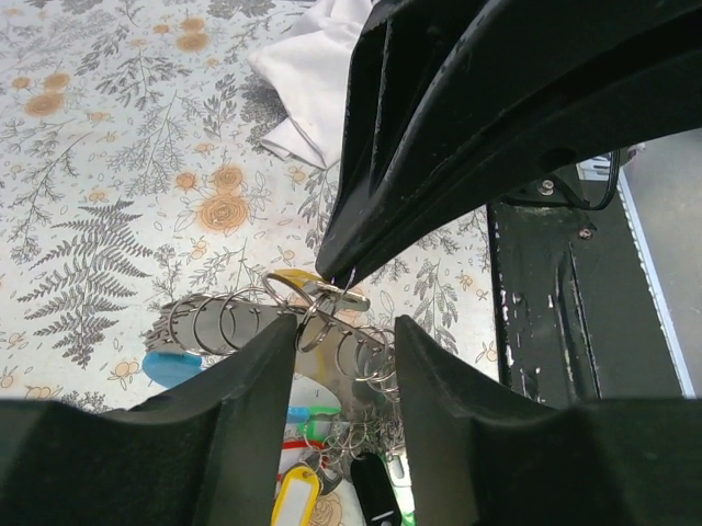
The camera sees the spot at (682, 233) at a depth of 14.3 inches.
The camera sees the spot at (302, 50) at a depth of 16.8 inches.
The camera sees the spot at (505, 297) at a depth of 13.1 inches.
